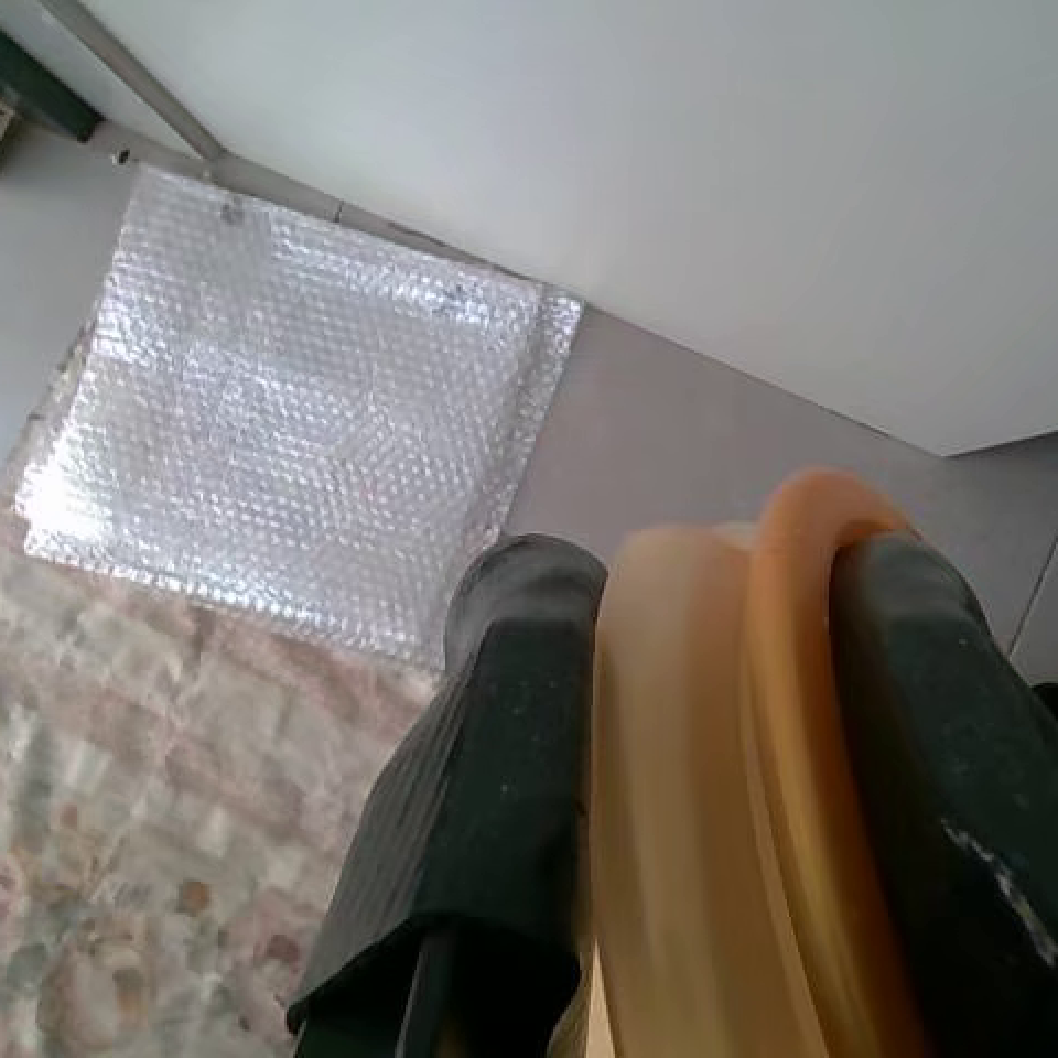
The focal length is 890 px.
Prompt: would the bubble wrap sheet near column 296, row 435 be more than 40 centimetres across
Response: no

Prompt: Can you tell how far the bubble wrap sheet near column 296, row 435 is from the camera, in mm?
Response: 615 millimetres

